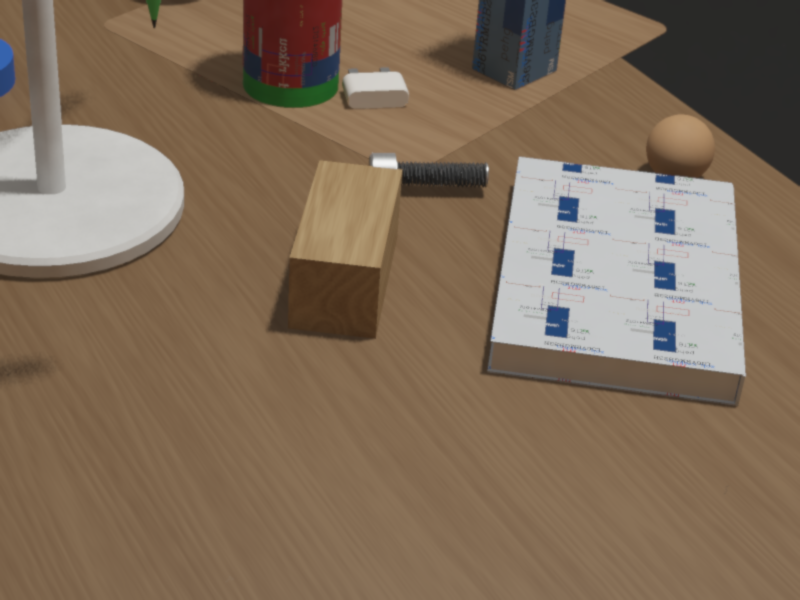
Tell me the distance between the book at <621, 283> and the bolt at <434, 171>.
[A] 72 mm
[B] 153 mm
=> B
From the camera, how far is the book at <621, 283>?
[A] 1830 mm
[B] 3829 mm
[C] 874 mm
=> C
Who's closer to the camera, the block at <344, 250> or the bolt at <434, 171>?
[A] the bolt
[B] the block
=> B
